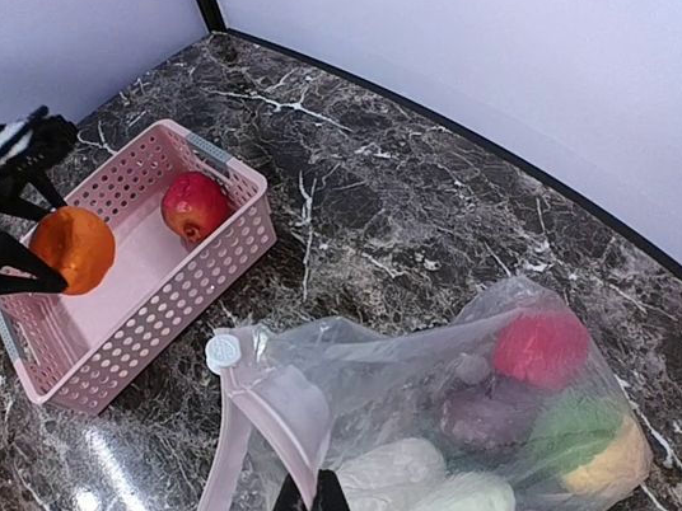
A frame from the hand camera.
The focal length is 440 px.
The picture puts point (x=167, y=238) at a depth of 47.4 centimeters.
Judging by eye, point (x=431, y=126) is 52.2 centimeters from the camera.
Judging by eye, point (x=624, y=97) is 33.9 centimeters from the camera.
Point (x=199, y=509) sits 30.4 centimeters from the camera.
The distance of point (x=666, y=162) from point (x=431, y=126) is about 28.2 centimeters.
